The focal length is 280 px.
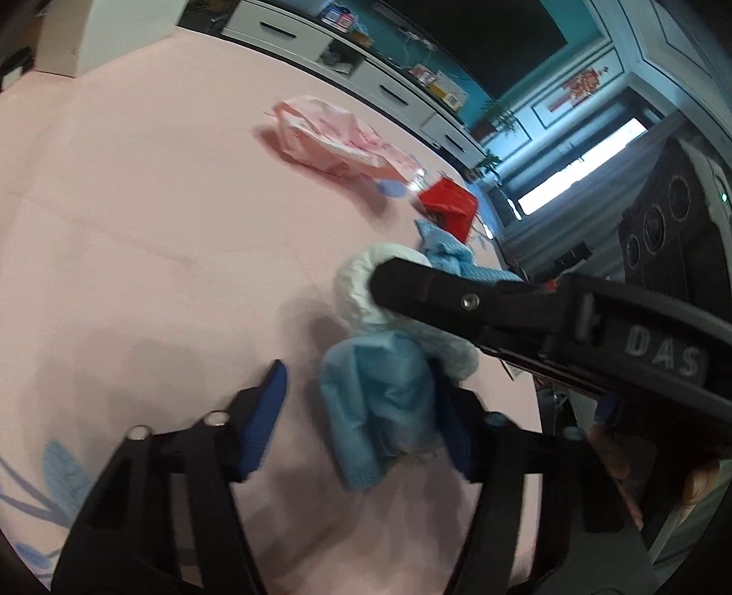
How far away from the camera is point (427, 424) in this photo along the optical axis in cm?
9.7

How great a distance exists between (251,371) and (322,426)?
0.045 m

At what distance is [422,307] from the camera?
0.083m

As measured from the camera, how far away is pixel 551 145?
6.551 feet

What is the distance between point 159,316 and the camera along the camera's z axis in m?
0.103

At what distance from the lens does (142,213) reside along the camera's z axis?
11.4 centimetres

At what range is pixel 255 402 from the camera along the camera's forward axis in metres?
0.082

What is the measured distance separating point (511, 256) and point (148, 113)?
7.733ft

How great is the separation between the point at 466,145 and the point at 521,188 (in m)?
1.127

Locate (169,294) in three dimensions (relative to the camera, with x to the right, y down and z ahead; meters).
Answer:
(-0.086, 0.000, 0.110)

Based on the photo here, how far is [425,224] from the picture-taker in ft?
0.888

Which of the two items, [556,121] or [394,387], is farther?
[556,121]

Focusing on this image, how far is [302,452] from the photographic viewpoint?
0.116 metres

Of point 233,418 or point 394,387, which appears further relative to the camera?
point 394,387

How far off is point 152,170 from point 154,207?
0.104ft

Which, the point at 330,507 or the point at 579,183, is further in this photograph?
the point at 579,183

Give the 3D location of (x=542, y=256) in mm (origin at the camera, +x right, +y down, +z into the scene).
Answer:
(1538, -310, 1927)

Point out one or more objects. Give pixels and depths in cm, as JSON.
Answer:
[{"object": "tissue wad", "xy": [361, 284], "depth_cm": 10.2}, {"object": "crumpled light blue mask", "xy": [379, 403], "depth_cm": 10.0}]
